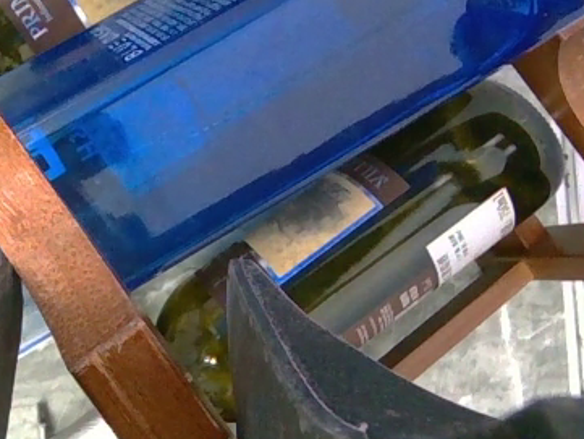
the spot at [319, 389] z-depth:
8.2 cm
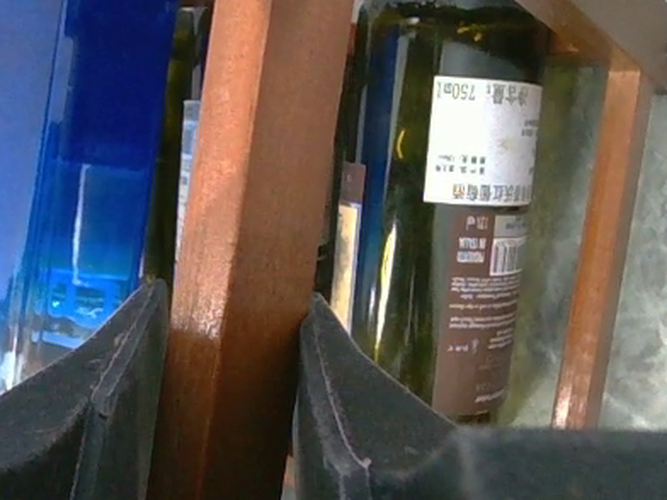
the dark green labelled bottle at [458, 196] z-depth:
26.0 cm
